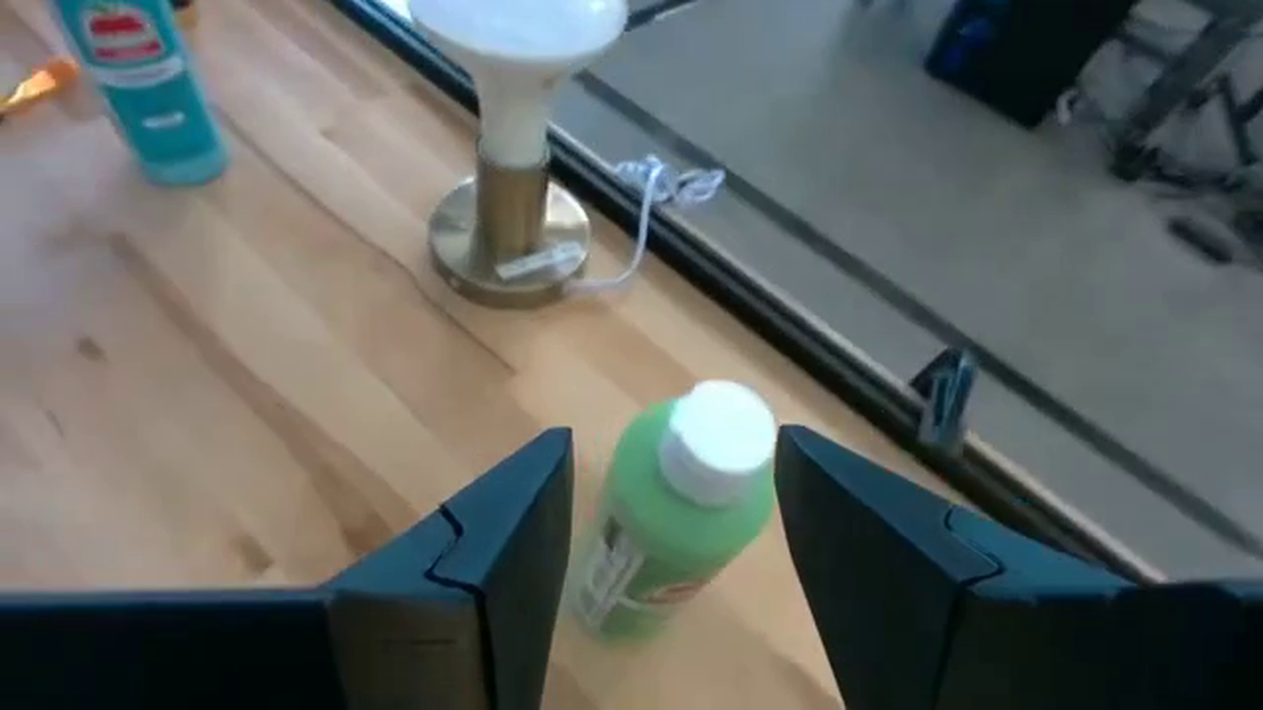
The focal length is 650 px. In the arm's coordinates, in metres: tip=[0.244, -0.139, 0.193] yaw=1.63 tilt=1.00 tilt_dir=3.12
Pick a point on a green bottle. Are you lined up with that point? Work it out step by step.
Green bottle: at (681, 517)
Where the gripper would land, going straight down: (591, 677)
Error right in the image ≈ 0.013 m
Error up in the image ≈ 0.018 m
Image right, in the arm's axes = (cos(yaw), sin(yaw)) = (cos(1.63), sin(1.63)) = (-0.059, 0.998)
Image up, in the arm's axes = (-sin(yaw), cos(yaw)) = (-0.998, -0.059)
Move = error right * image right + error up * image up = 0.013 * (-0.059, 0.998) + 0.018 * (-0.998, -0.059) = (-0.019, 0.012) m
Target = tip + move = (0.244, -0.139) + (-0.019, 0.012) = (0.225, -0.127) m
Distance to move = sqrt((-0.019)^2 + 0.012^2) = 0.022 m
Lined up (within 0.02 m)? 0.022 >= 0.02, so no
